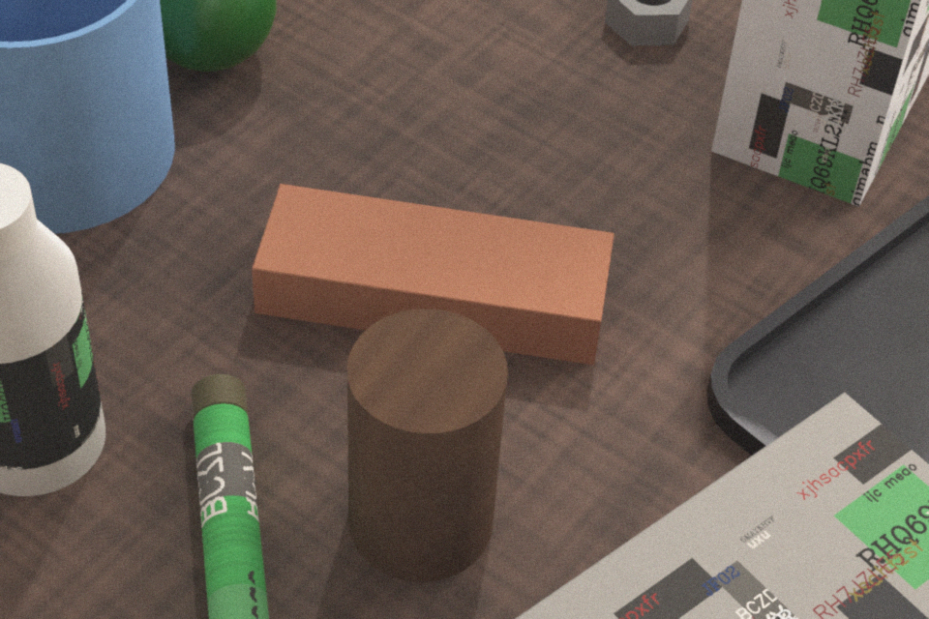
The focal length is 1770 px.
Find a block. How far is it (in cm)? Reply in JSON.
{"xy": [433, 268], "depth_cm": 63.4}
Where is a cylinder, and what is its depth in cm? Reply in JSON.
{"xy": [424, 442], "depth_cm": 52.0}
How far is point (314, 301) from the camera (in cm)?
63.8
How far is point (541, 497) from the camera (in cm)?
60.0
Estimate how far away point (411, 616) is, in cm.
56.8
